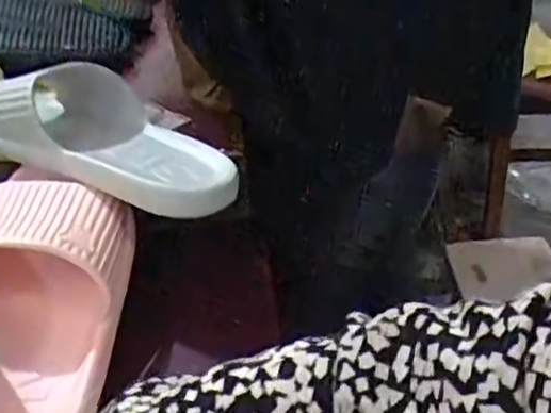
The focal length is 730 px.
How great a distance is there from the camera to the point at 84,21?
761 millimetres

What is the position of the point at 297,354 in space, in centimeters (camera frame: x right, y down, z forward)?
(1.0, 6.9, 33.7)

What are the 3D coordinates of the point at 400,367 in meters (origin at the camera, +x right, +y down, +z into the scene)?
(0.054, 0.069, 0.312)

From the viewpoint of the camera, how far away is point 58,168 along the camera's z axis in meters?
0.534

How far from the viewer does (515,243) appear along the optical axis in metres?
1.084

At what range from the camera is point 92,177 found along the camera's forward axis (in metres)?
0.517

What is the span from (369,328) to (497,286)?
0.874 metres

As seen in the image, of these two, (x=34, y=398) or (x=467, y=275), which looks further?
(x=467, y=275)

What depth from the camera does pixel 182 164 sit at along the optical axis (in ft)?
1.756

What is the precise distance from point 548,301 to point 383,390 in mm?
76

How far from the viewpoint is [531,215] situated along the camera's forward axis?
1.886 metres

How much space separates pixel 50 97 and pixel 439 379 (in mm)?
480

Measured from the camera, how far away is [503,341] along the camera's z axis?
0.278 metres

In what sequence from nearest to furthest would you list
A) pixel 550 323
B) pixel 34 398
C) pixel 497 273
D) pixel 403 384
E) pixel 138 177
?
pixel 550 323
pixel 403 384
pixel 34 398
pixel 138 177
pixel 497 273

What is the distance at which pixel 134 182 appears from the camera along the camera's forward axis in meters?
0.499

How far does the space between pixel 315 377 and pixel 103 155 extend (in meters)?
0.282

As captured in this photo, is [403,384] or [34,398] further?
[34,398]

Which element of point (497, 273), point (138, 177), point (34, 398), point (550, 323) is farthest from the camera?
point (497, 273)

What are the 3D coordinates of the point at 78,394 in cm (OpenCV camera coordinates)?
(-12.2, 11.6, 45.1)

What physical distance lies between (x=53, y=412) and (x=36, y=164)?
0.622ft

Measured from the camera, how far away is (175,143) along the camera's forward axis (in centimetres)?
56.0

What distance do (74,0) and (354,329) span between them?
0.574 m

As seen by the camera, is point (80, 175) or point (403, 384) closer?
point (403, 384)
